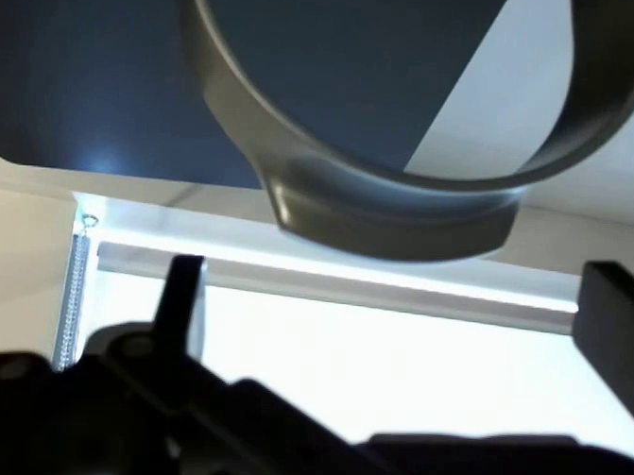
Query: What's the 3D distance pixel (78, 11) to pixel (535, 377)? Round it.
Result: About 36 inches
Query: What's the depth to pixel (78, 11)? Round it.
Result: About 10 inches
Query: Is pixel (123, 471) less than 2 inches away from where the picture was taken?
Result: No
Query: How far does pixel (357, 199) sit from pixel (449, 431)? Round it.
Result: About 32 inches
